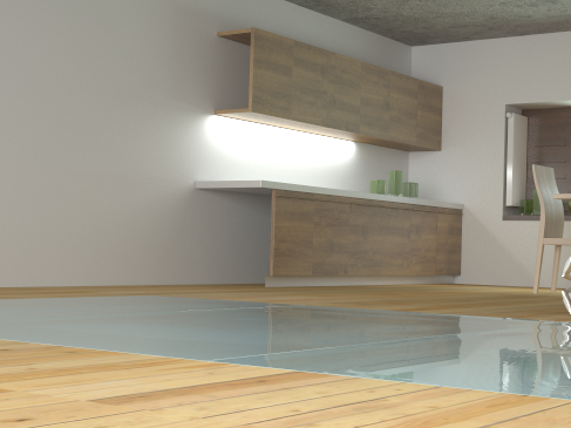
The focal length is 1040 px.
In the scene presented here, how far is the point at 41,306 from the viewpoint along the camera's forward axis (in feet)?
15.4

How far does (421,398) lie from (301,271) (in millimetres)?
6174

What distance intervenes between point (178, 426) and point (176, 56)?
257 inches

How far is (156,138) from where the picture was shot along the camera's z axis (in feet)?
25.6

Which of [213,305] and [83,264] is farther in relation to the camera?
[83,264]

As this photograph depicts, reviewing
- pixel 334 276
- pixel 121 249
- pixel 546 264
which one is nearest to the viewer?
pixel 121 249

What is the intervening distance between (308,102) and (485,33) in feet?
7.74

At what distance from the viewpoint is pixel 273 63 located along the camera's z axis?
27.2 feet

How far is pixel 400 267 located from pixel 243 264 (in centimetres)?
160

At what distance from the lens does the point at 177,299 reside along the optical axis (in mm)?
5647

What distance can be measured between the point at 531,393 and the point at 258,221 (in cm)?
671

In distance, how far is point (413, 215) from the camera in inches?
377

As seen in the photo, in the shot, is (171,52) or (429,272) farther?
(429,272)

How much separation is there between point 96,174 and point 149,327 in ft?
12.6

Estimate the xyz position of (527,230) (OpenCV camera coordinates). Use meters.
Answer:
(2.34, 0.16, 9.94)

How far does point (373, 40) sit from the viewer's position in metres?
10.2

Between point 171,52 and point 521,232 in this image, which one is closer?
point 171,52

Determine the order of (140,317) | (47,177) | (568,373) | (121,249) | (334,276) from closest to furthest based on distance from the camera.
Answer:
(568,373), (140,317), (47,177), (121,249), (334,276)

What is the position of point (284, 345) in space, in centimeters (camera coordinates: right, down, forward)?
(0, 39, 306)

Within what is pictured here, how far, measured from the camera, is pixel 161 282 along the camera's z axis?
7.83m

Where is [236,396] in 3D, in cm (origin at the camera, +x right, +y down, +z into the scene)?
(-9, 35, 197)

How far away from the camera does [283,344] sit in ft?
10.2

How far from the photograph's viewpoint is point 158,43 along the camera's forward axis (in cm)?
781
